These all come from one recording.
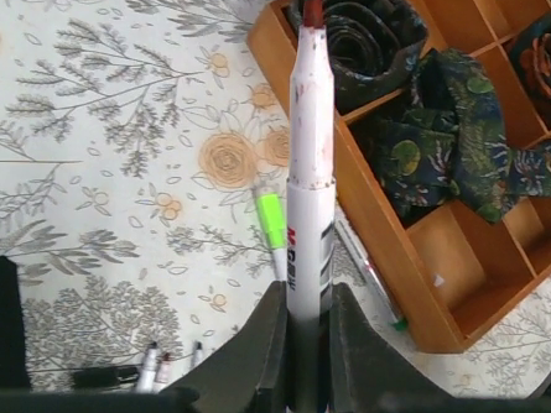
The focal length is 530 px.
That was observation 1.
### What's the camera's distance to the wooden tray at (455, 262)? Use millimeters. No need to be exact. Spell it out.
Four hundred five millimetres.

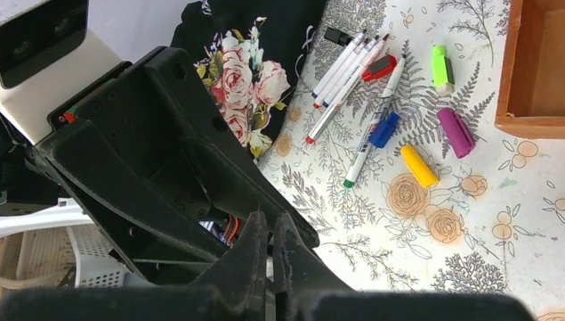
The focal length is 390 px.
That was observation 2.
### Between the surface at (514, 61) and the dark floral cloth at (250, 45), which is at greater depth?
The dark floral cloth at (250, 45).

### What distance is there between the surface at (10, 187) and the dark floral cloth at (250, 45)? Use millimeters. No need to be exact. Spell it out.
Three hundred twenty-one millimetres.

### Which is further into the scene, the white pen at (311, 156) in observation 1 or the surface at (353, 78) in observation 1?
The surface at (353, 78) in observation 1.

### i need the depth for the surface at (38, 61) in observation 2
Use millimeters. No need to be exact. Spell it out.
One hundred fifty-five millimetres.

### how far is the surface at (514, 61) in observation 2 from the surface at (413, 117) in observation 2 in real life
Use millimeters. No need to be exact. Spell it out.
One hundred seven millimetres.

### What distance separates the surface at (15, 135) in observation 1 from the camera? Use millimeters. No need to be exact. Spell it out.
Three hundred twenty millimetres.

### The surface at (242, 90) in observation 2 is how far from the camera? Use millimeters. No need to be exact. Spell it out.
Four hundred eighty-seven millimetres.

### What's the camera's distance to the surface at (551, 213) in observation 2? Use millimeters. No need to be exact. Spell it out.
Two hundred fifty-eight millimetres.

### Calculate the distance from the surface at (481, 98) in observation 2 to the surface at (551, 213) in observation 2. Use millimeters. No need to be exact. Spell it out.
Ninety-seven millimetres.

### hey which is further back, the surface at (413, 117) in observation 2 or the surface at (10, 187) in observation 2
The surface at (413, 117) in observation 2.

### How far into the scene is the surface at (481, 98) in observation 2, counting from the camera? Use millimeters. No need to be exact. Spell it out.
Three hundred millimetres.

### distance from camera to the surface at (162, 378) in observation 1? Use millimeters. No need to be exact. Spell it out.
Three hundred twelve millimetres.

